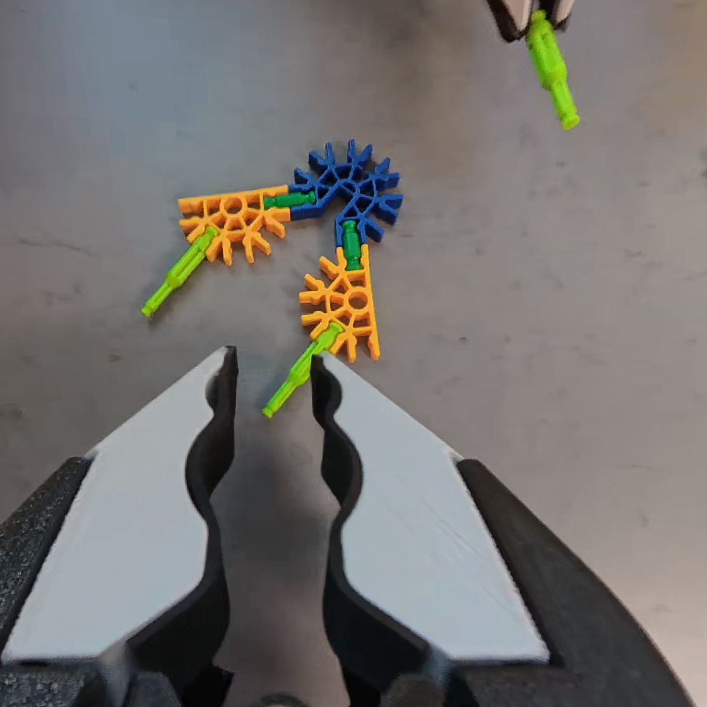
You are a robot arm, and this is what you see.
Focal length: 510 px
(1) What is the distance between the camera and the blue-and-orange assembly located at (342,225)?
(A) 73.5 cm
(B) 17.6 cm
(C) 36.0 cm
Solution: B
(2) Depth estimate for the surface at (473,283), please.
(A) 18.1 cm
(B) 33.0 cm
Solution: A
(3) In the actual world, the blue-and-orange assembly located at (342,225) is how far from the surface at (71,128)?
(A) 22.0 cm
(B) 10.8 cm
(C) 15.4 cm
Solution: B
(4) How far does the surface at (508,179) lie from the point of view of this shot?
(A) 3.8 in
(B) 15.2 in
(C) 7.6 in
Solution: C
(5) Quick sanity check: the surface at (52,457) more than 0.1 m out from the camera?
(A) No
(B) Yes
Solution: B
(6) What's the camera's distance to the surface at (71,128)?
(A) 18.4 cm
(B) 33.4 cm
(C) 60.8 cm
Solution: A
